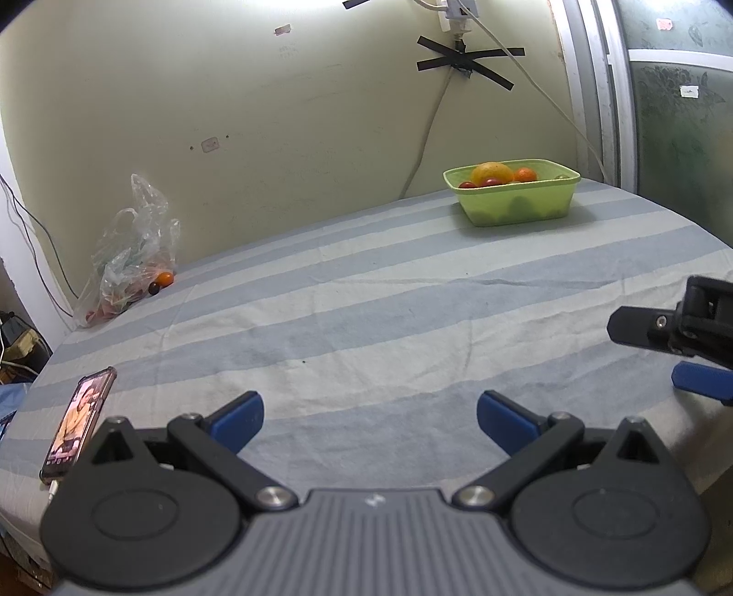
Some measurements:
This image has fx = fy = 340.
Taking depth into account, what's the distance between point (153, 90) and point (249, 185) (mm)? Roughly is fine. Digits only.
306
Estimate how far point (357, 339) lies from point (441, 212) in the physical scene. Answer in mm. Roughly is fine. Digits only.
299
Relative to point (534, 519), how far back does point (357, 339) sit (mm)? Roughly is fine. Digits only.
233
Tell me the distance between the camera and point (441, 212). Answer in mm. Roughly is fine. Digits only.
496
